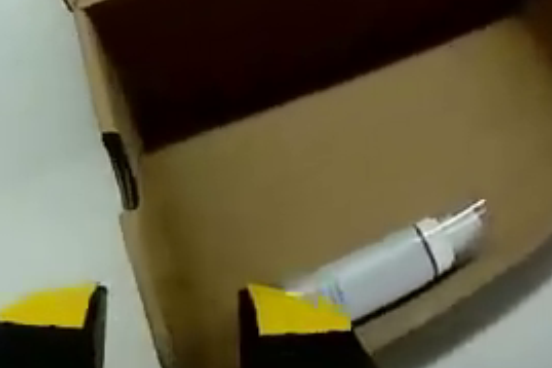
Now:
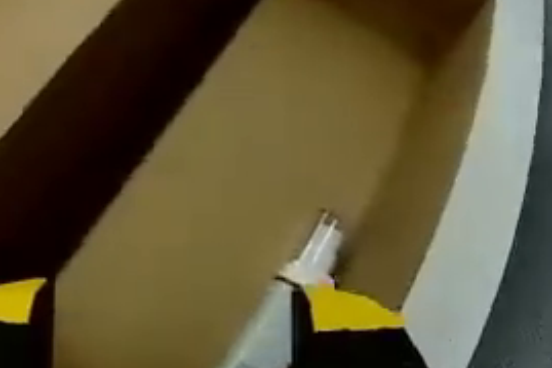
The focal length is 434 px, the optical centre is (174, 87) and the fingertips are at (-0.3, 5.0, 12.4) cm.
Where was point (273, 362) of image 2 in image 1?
[363, 297]
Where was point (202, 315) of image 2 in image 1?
[309, 235]
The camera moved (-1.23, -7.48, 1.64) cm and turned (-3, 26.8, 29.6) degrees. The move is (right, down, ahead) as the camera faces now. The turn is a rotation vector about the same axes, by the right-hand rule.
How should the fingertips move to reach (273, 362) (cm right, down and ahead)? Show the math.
Match in image 1: (363, 297)
Lens distortion: too large to triangulate
Depth: about 16.2 cm
Right of the camera: about 4.4 cm
Down from the camera: about 12.3 cm
From the fingertips = (right, down, depth) - fingertips = (4.4, 12.3, 16.2) - (-0.3, 5.0, 12.4) = (4.7, 7.3, 3.8) cm
Would closing now pinch that exact spot? no
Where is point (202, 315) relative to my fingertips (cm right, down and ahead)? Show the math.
Match in image 1: (309, 235)
Lens distortion: too large to triangulate
Depth: about 19.6 cm
Right of the camera: about 1.4 cm
Down from the camera: about 11.4 cm
From the fingertips = (right, down, depth) - fingertips = (1.4, 11.4, 19.6) - (-0.3, 5.0, 12.4) = (1.7, 6.4, 7.2) cm
Would closing now pinch that exact spot? no
